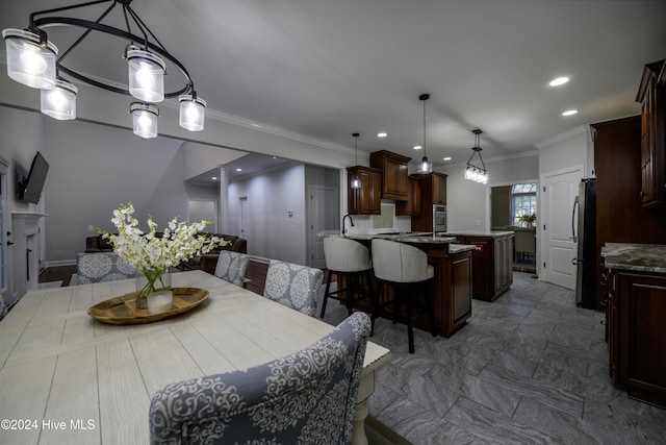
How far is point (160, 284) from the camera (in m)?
1.324
